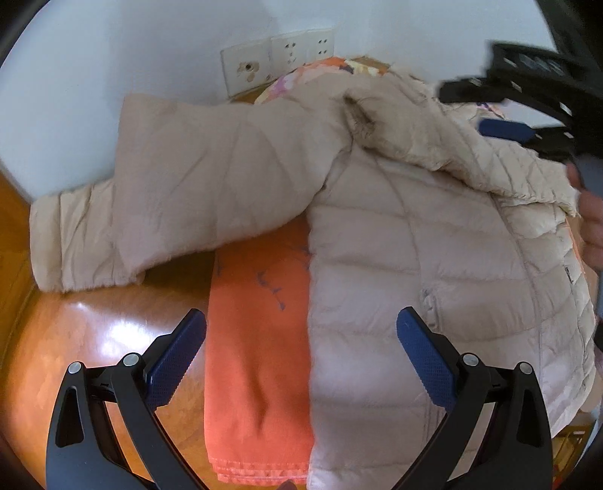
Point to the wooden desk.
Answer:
[94, 320]

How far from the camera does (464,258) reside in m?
0.15

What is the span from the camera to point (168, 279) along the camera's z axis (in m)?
0.17

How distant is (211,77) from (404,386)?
385 mm

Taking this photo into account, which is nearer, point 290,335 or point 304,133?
point 290,335

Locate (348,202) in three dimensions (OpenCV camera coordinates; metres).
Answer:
(0.036, -0.033, 0.167)

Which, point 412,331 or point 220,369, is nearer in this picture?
point 412,331

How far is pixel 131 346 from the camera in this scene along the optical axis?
0.14 m

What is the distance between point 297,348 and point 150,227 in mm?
115

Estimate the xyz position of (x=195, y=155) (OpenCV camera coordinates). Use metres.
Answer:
(-0.064, -0.056, 0.125)

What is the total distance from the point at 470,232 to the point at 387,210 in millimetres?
82

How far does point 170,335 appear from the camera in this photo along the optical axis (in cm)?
8.0

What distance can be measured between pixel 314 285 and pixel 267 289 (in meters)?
0.03

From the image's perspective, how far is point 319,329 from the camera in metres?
0.13

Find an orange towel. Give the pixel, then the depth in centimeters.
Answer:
(256, 339), 14.0 centimeters

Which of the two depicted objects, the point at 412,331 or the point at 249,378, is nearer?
the point at 412,331

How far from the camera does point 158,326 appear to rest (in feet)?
0.50

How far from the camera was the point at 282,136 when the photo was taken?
0.541 feet

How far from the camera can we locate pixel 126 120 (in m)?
0.11
